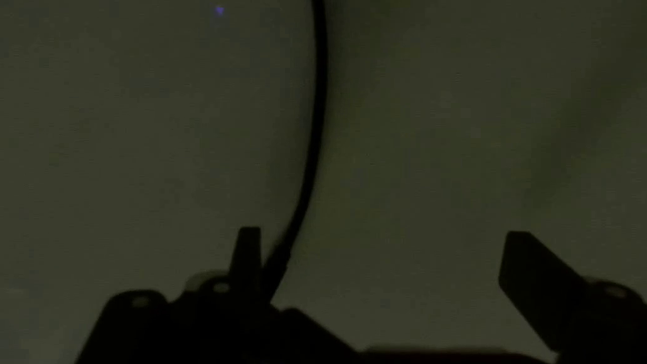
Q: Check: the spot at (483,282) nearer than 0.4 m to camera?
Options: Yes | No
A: Yes
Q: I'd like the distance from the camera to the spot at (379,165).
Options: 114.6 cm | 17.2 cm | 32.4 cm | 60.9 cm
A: 17.2 cm
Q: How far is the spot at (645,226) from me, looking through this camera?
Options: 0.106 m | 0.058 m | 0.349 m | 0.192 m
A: 0.192 m
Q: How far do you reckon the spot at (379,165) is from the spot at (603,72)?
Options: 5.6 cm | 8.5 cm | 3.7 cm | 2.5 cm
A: 8.5 cm
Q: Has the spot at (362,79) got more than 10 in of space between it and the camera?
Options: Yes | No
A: No
